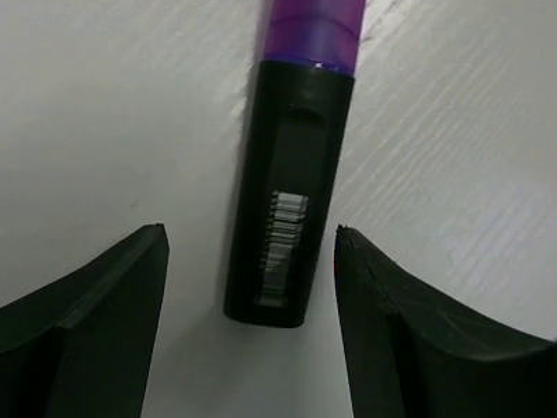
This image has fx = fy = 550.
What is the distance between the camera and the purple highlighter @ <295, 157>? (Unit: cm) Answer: 14.7 cm
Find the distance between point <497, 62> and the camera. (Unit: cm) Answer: 16.8 cm
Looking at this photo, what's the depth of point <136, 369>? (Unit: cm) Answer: 12.4 cm
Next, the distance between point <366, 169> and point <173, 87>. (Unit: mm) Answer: 61 mm
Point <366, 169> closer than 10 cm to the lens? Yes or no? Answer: No
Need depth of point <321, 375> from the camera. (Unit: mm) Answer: 169 mm
